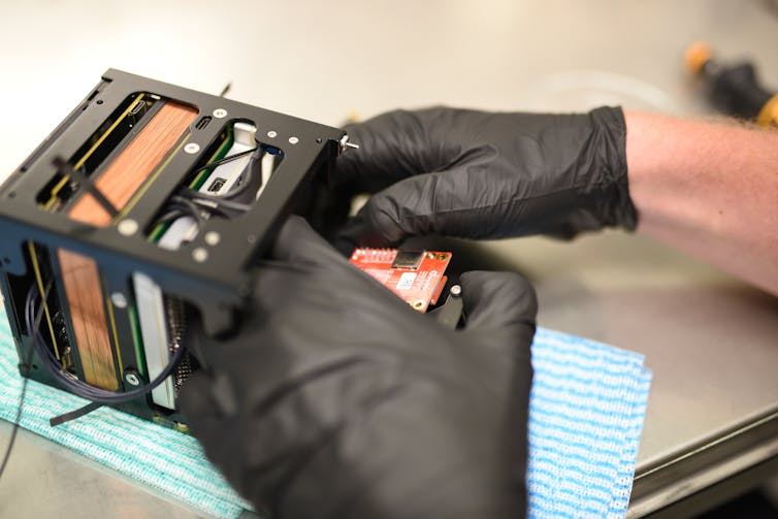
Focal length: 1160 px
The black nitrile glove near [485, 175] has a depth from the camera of 50 centimeters.
